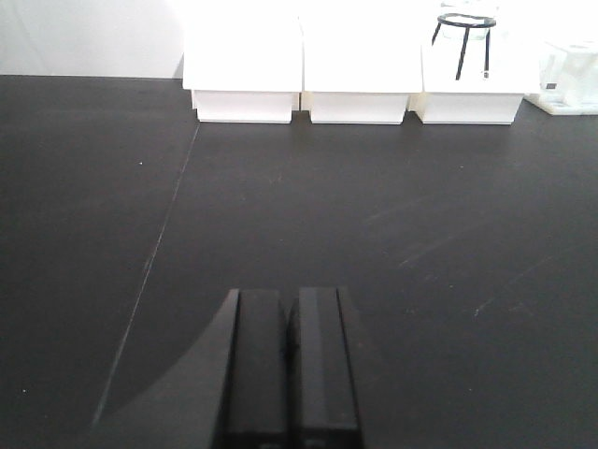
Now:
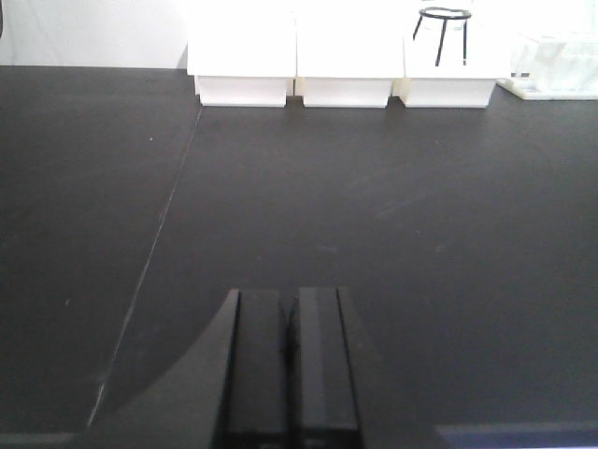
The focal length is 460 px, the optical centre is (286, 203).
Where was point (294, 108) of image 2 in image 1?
[301, 124]
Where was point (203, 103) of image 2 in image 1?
[200, 119]
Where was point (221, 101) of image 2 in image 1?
[221, 117]
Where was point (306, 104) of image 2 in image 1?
[313, 120]
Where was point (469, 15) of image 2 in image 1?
[493, 23]
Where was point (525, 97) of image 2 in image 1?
[553, 112]
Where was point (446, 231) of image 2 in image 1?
[482, 283]
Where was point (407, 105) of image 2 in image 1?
[425, 121]
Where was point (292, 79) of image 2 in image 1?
[298, 93]
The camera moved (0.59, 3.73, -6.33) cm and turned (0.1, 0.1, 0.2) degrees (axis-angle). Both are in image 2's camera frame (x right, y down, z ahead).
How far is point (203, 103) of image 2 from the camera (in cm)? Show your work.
In image 1: (200, 119)
Lens distortion: small
Without the rotation = (200, 119) rotated by (-0.1, -0.1, -0.2) degrees = (199, 120)
Shift in y = 120 − 103 = 17 px
Pixels from centre = 120 − 203 = -83 px
Depth = (focal length × move down − pixels from centre × move ahead) ÷ shift = (460 × 3.73 − (-83) × (-6.33)) ÷ 17 = (1715.8 − 525.39) ÷ 17 = 1190.41 ÷ 17 = 70.0 cm
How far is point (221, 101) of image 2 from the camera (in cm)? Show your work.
In image 1: (221, 117)
Lens distortion: small
Without the rotation = (221, 117) rotated by (-0.1, -0.1, -0.2) degrees = (220, 118)
Shift in y = 118 − 101 = 17 px
Pixels from centre = 118 − 203 = -85 px
Depth = (focal length × move down − pixels from centre × move ahead) ÷ shift = (460 × 3.73 − (-85) × (-6.33)) ÷ 17 = (1715.8 − 538.05) ÷ 17 = 1177.75 ÷ 17 = 69.3 cm
